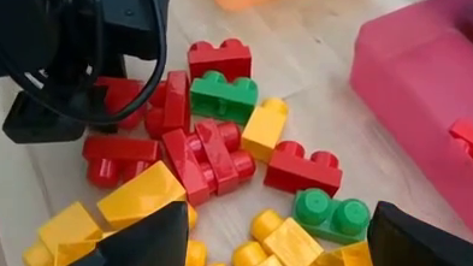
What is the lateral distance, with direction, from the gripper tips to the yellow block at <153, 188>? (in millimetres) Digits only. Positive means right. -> -86
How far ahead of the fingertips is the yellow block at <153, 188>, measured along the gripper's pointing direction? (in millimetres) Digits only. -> 190
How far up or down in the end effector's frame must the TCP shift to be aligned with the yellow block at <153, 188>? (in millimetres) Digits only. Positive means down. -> 87
